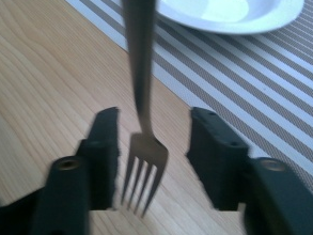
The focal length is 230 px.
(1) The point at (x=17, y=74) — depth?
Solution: 22.1 cm.
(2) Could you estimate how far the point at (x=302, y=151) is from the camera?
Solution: 21.3 cm.
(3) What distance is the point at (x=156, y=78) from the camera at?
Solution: 23.8 cm.
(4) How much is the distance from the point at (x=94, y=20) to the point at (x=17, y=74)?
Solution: 11.4 cm.
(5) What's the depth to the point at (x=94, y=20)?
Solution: 27.7 cm.
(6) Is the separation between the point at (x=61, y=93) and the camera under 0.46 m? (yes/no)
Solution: Yes.
